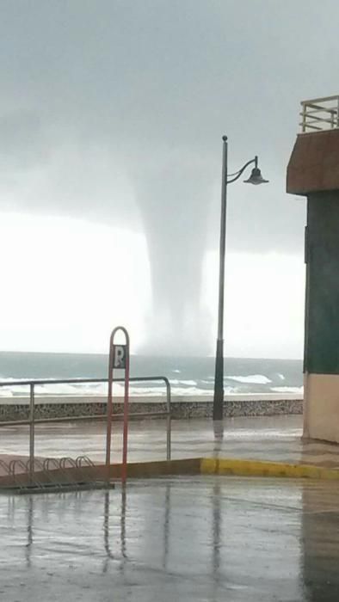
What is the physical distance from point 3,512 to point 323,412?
1232cm

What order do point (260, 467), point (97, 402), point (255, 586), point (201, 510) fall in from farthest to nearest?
1. point (97, 402)
2. point (260, 467)
3. point (201, 510)
4. point (255, 586)

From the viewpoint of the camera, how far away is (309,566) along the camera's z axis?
30.6 feet

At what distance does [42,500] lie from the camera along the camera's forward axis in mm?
13305

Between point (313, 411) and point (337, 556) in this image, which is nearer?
point (337, 556)

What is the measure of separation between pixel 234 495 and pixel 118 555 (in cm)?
491

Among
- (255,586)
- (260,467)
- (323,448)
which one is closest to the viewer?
(255,586)

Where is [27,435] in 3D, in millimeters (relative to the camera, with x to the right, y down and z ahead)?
(-2797, 2661, 23422)

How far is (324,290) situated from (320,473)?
277 inches

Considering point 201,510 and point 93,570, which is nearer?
point 93,570

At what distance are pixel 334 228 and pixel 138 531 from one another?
13.6 m

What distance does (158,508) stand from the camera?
41.9ft

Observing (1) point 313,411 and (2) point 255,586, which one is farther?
(1) point 313,411

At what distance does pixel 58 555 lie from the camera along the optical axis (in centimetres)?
948

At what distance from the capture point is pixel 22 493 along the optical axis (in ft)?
45.6

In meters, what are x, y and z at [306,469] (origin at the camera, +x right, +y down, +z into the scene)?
(2.04, 2.51, 17.59)

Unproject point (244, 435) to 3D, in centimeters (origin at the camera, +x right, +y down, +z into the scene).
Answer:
(155, 277, 2442)

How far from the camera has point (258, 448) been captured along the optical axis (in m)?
20.8

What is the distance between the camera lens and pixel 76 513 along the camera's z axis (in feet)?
39.8

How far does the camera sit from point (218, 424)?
1153 inches

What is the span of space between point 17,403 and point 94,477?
12425 mm

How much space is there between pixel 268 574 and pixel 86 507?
4155 mm

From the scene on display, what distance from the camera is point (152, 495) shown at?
1410 centimetres
